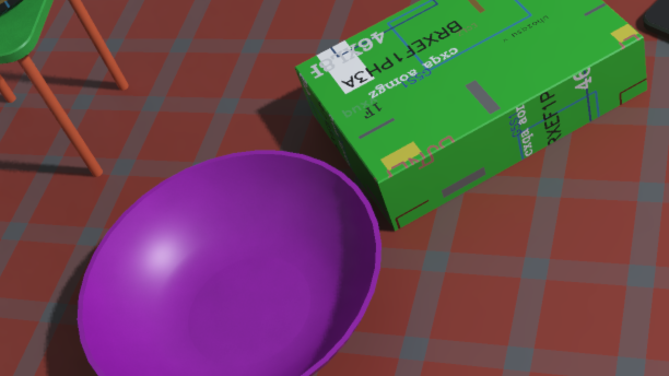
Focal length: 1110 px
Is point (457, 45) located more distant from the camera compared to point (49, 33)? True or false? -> false
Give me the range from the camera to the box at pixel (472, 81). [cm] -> 66.2 centimeters
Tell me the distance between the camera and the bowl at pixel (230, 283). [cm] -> 66.8 centimeters
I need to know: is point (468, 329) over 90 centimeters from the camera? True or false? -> false
